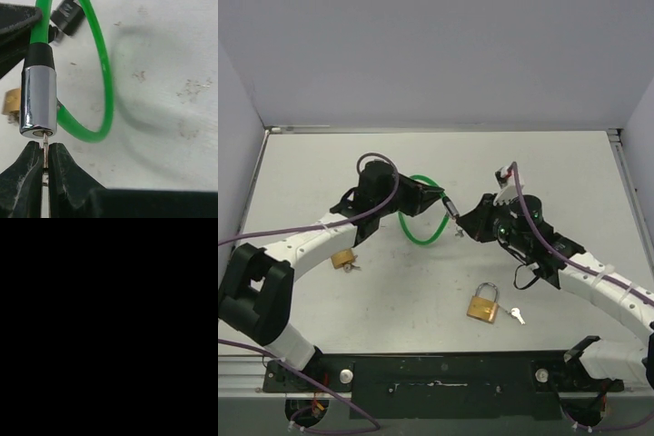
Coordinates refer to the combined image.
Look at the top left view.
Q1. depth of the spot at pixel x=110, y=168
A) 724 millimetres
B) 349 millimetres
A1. B

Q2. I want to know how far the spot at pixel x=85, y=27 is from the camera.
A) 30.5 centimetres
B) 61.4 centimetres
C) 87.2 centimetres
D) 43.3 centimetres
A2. D

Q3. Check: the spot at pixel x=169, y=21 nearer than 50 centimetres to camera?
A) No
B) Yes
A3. B

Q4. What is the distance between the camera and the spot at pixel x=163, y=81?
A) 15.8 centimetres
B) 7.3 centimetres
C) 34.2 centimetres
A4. C

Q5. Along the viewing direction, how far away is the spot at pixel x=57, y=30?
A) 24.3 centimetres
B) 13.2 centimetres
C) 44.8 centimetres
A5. C

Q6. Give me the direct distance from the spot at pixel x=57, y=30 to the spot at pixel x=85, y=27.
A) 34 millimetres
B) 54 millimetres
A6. B

